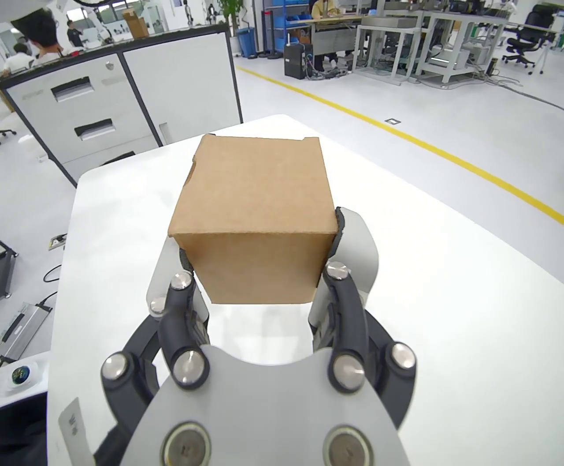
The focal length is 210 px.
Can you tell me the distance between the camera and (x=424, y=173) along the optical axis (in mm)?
1444

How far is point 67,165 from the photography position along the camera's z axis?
74.8 centimetres

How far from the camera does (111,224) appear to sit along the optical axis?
0.38 m

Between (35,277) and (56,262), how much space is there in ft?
0.38

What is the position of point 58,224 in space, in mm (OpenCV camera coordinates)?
(-1422, -30, 1388)

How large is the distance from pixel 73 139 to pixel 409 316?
3.485 ft

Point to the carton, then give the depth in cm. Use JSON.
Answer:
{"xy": [253, 220], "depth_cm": 9.8}

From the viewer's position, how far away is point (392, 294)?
0.25 m

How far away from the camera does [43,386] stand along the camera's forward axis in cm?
49.0

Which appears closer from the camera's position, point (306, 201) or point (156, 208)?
point (306, 201)

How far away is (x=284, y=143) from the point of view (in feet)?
0.45

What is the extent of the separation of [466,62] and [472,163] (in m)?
2.63

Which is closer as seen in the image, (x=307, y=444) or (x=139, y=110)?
(x=307, y=444)

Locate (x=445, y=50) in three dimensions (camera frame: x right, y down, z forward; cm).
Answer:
(230.9, -232.7, 244.9)

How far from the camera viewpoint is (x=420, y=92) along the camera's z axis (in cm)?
248.0

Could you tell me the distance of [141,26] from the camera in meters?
0.76

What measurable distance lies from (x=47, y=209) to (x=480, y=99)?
177.71 inches

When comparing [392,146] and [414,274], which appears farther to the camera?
[392,146]
